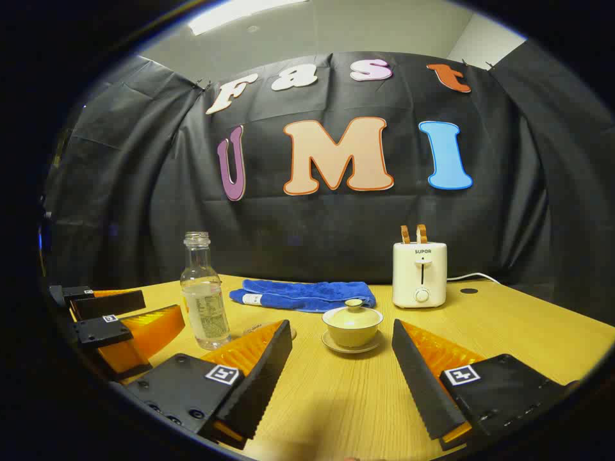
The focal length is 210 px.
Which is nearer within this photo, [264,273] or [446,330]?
[446,330]

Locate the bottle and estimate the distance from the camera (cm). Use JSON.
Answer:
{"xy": [204, 298], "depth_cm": 24.0}

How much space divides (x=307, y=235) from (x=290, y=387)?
575 mm

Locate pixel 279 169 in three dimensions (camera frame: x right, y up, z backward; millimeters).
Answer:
(-109, 255, -722)

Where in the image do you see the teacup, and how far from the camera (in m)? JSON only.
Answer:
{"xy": [352, 328], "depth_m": 0.239}

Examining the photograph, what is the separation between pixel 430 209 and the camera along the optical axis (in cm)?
57.9

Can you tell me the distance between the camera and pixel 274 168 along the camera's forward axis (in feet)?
2.389

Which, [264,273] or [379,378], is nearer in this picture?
[379,378]

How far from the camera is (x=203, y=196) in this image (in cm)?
83.6

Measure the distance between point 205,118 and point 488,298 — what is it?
1.456 meters

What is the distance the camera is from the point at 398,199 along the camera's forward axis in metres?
0.614

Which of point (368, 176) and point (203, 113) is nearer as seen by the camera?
point (368, 176)

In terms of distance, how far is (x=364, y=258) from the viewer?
668 millimetres

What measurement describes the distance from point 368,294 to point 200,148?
1020mm

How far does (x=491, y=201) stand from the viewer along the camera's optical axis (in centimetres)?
48.3

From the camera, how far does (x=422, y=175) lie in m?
0.586

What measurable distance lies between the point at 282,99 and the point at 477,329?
3.608 ft

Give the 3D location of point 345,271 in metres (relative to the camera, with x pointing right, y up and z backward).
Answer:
(0.132, -0.166, -0.696)

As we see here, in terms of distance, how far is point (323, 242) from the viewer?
0.705 metres
